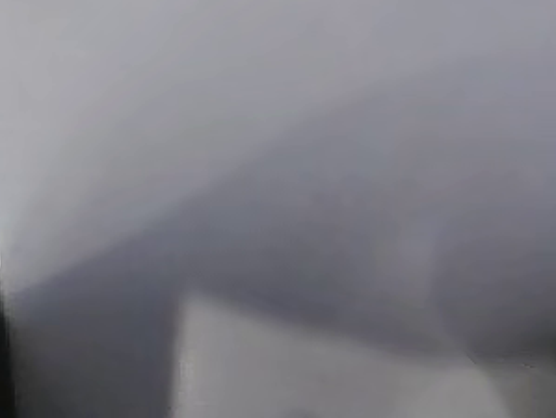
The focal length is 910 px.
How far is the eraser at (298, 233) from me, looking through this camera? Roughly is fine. The eraser at (298, 233) is at a depth of 10 cm.
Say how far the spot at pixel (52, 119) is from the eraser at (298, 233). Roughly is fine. The eraser at (298, 233) lies at a distance from the spot at pixel (52, 119) of about 3 cm.
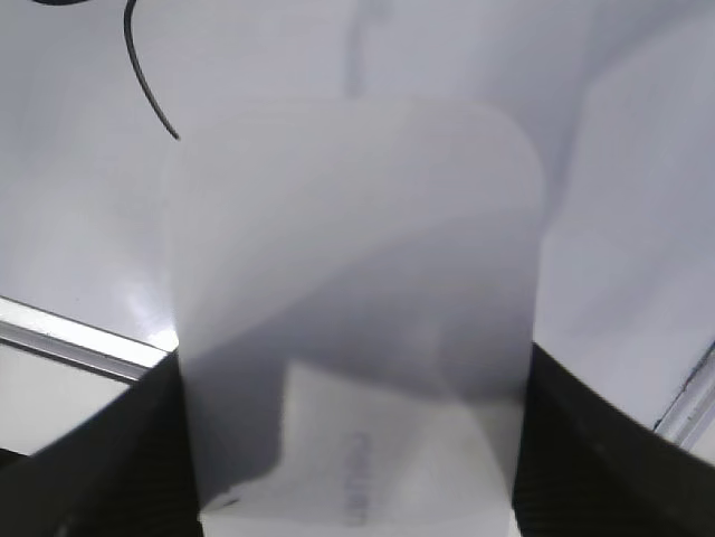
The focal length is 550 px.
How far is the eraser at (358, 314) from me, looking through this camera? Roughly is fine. The eraser at (358, 314) is at a depth of 9 cm.
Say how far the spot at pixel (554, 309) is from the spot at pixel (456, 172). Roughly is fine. The spot at pixel (456, 172) lies at a distance from the spot at pixel (554, 309) of about 15 cm.
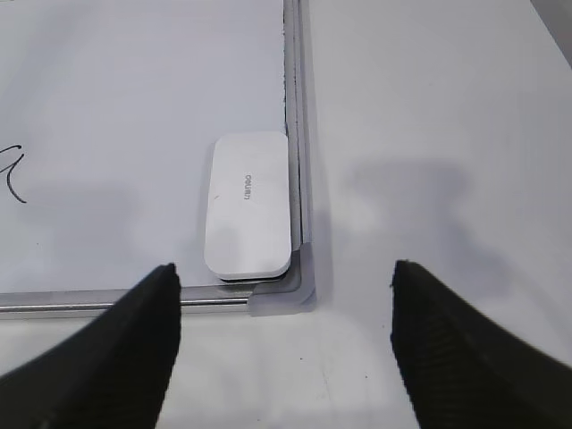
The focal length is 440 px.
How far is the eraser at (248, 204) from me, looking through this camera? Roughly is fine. The eraser at (248, 204) is at a depth of 32 cm.
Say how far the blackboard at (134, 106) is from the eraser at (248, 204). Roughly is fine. The eraser at (248, 204) lies at a distance from the blackboard at (134, 106) of about 20 cm.
